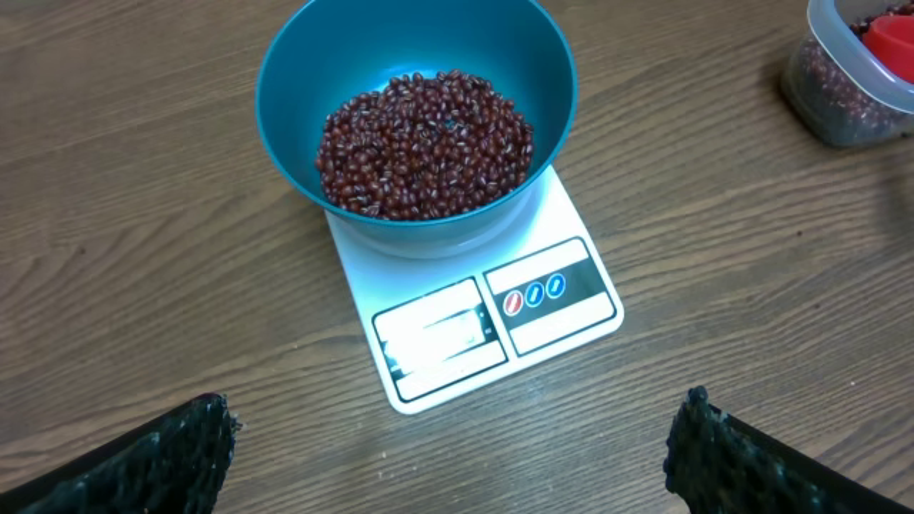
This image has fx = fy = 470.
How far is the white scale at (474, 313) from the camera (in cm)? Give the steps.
Physical size ~ 15.2 cm
Edges: (361, 317), (590, 237)
Size in the image = sqrt((590 - 361)**2 + (317 - 237)**2) = 243 px
Depth = focal length * physical size / size in the image = 470 * 15.2 / 243 = 29.4 cm
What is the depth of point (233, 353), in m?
0.297
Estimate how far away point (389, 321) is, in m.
0.281
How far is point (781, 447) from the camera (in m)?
0.071
